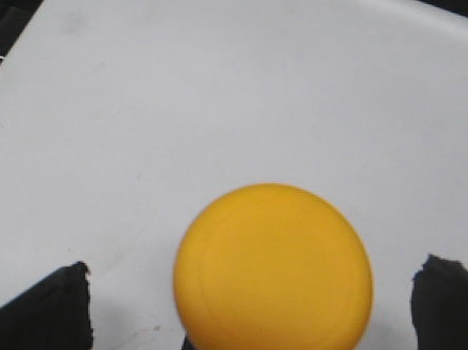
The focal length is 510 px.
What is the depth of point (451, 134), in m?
0.207
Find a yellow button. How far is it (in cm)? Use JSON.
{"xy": [274, 282], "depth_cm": 9.6}
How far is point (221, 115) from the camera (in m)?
0.197
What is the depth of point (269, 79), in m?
0.206
